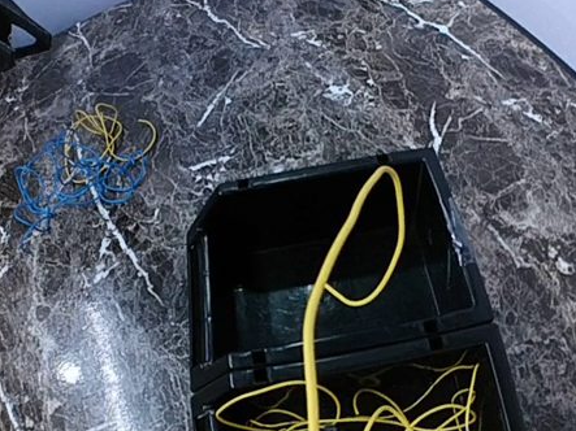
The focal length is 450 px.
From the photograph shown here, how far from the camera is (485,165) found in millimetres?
352

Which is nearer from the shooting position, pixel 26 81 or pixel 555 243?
pixel 555 243

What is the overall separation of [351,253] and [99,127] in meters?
0.317

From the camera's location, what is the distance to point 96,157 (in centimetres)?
43.5

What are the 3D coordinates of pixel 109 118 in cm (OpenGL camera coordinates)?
(-20.0, 10.8, -46.6)

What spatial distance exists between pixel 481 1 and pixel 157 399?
1.848ft

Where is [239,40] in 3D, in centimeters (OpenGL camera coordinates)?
(-5.9, 20.8, -50.3)

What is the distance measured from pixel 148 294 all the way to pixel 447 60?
0.370 metres

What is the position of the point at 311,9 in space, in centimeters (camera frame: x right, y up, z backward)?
(2.6, 25.8, -51.8)

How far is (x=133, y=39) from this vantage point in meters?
0.554

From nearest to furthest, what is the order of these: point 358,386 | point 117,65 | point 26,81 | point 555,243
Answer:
point 358,386
point 555,243
point 117,65
point 26,81

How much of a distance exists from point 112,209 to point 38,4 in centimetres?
48.2

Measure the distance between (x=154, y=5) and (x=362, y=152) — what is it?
1.422 feet

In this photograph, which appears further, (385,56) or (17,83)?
(17,83)

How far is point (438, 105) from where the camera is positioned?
0.397m

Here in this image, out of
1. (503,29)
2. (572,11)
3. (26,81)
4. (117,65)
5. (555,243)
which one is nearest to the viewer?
(555,243)

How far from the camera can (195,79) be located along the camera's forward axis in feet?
1.554

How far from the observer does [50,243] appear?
1.262ft

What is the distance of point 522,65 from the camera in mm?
414

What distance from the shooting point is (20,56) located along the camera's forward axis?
13.03 inches

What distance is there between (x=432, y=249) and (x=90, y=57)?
0.515m

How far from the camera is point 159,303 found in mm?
332

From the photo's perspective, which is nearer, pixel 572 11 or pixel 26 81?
pixel 572 11
